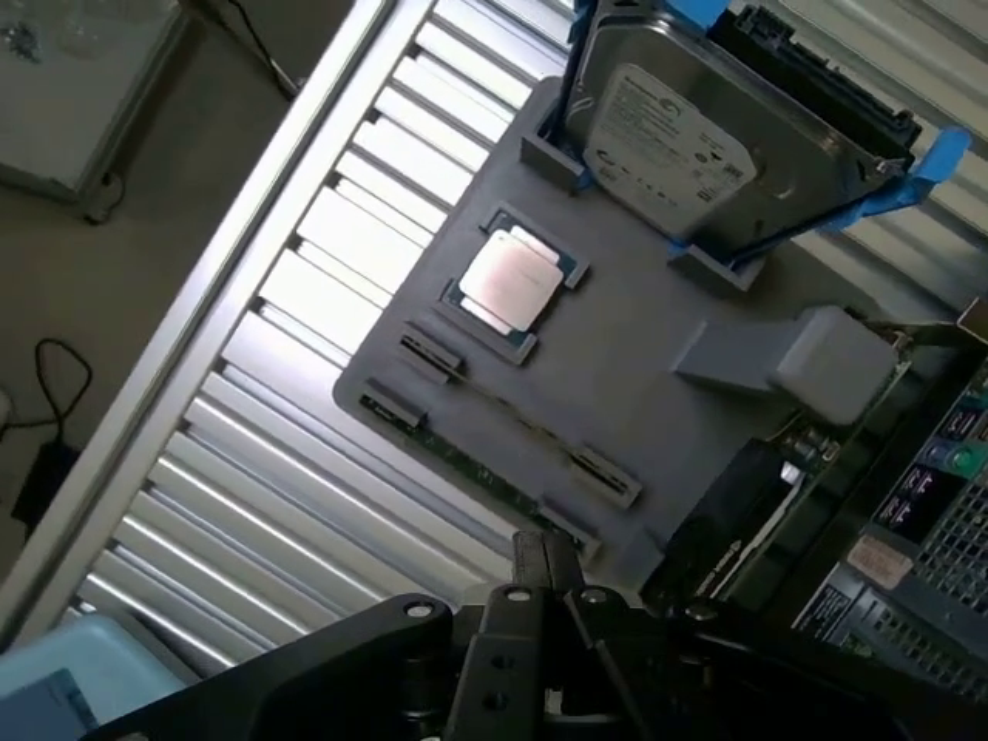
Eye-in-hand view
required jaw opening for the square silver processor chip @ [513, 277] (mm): 42
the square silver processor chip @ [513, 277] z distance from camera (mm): 305
